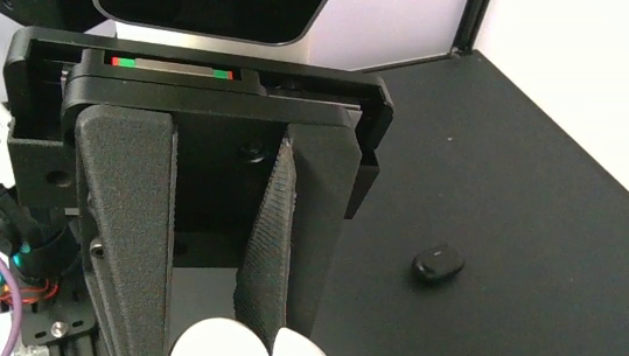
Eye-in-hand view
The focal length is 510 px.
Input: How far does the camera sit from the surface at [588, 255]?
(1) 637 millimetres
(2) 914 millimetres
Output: 1
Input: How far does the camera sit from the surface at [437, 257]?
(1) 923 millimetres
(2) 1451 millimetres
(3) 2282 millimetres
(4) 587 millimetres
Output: 4
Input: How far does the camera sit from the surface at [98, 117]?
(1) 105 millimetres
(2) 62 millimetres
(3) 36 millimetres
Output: 1
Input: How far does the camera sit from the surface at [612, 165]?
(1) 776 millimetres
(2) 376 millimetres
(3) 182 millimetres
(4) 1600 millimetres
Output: 1
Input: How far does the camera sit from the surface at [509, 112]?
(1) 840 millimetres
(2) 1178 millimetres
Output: 1
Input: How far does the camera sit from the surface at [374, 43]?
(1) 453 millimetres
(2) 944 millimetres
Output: 2
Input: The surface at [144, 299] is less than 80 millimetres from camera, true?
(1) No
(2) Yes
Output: 1
